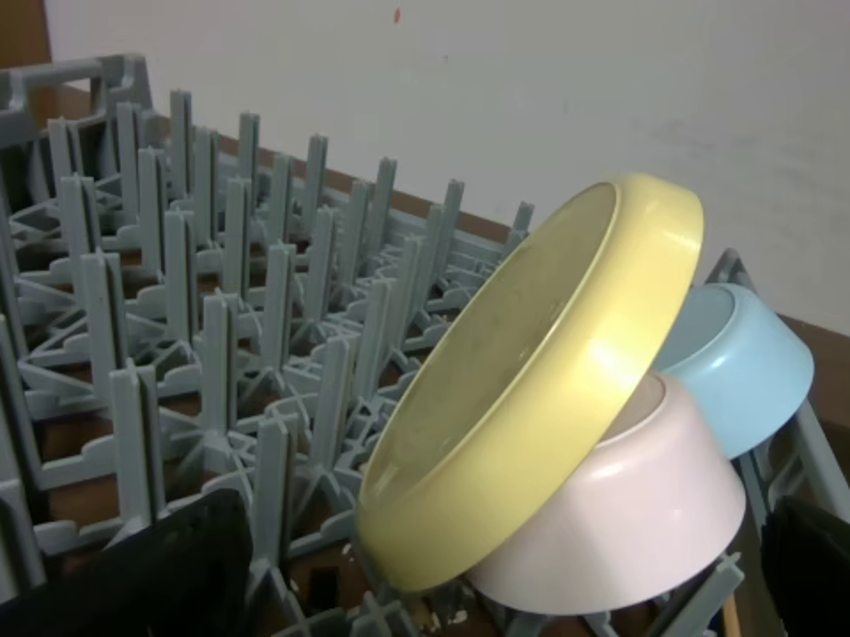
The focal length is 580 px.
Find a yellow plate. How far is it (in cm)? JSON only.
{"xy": [537, 363], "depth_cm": 14.8}
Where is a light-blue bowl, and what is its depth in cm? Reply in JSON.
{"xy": [742, 363], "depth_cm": 26.9}
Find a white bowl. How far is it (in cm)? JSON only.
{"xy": [636, 524], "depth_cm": 18.7}
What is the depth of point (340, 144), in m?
0.600
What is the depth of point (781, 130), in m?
0.535
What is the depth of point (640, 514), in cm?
18.8
